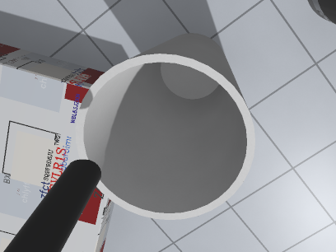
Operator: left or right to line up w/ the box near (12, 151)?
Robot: Left
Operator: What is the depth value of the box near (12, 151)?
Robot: 22.8 centimetres
